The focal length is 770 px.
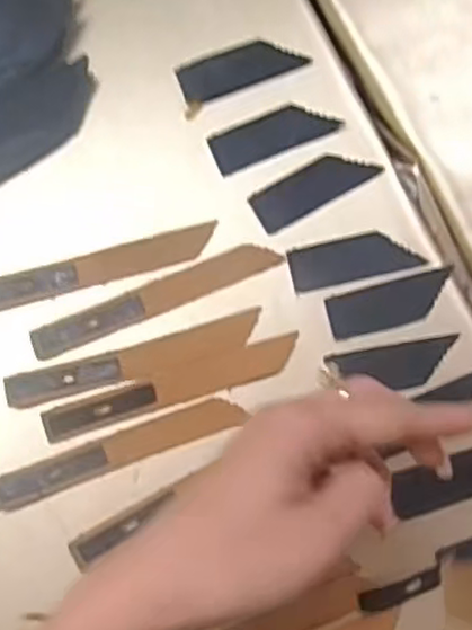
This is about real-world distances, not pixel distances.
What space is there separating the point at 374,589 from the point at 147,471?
0.124m

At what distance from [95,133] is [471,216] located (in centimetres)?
19.6

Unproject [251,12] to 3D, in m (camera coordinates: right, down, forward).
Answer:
(0.009, -0.156, 0.408)

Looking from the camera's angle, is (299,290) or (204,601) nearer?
(204,601)

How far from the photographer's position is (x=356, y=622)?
1.178 feet

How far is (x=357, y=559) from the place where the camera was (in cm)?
36.2

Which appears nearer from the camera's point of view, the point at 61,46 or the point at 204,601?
the point at 204,601

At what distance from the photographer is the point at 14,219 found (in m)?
0.399

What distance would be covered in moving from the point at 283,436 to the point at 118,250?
0.165 meters

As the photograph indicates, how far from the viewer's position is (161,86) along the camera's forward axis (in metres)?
0.406

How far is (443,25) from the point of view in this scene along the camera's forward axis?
396mm

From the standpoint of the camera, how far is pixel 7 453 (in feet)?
1.253

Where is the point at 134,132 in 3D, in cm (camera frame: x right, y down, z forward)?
(-5.1, -9.3, 40.5)

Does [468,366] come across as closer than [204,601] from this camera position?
No

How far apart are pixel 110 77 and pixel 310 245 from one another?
0.443ft

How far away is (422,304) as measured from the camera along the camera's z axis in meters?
0.381

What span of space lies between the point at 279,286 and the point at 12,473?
6.28 inches

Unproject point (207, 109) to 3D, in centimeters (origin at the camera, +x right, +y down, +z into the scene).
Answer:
(-1.4, -10.4, 40.2)

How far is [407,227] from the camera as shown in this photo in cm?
38.9

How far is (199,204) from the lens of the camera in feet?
1.297

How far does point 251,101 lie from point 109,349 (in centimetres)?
14.5
